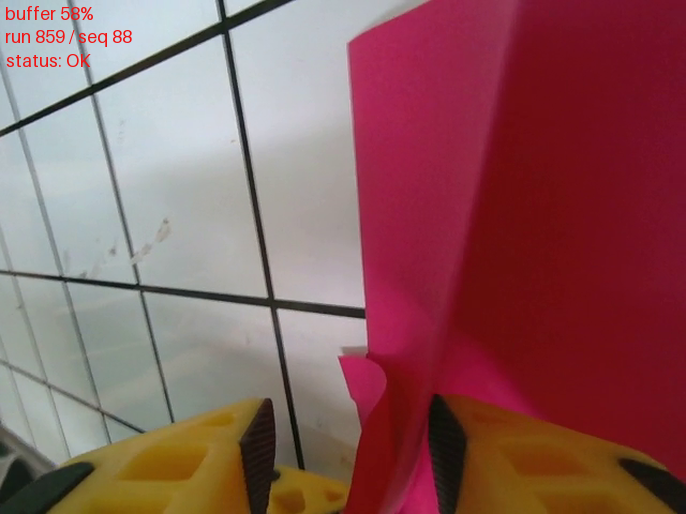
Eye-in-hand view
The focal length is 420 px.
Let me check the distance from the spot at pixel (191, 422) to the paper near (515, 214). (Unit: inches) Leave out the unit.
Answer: 3.3
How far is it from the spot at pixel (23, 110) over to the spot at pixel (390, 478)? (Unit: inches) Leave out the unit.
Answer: 11.3
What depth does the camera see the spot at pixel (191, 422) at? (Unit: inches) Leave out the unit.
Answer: 3.0
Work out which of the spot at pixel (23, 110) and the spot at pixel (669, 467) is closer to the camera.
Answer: spot at pixel (669, 467)
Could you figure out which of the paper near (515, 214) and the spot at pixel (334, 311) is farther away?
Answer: spot at pixel (334, 311)
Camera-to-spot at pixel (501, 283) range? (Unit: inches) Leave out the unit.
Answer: 4.2
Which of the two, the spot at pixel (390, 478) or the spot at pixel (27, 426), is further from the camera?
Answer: spot at pixel (27, 426)
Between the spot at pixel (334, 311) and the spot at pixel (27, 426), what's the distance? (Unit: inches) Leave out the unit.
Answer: 18.5
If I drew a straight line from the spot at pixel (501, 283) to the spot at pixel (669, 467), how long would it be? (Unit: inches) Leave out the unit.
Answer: 2.2
